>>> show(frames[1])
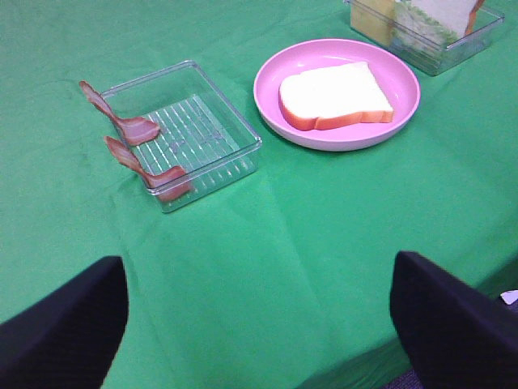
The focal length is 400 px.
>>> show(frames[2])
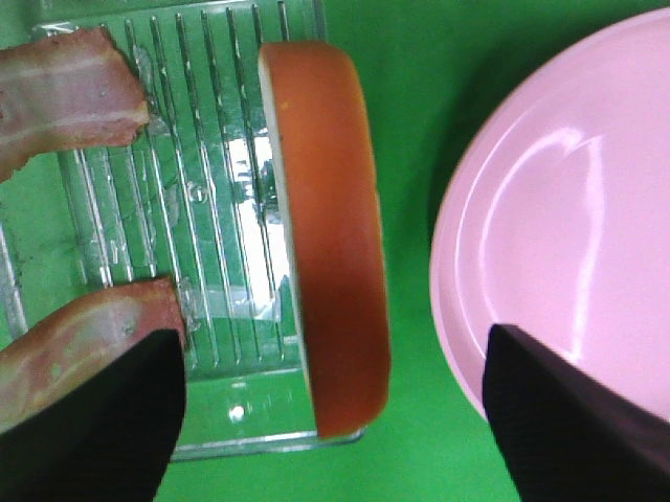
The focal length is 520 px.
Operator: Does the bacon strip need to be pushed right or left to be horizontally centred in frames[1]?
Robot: right
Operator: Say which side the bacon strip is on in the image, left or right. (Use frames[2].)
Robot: left
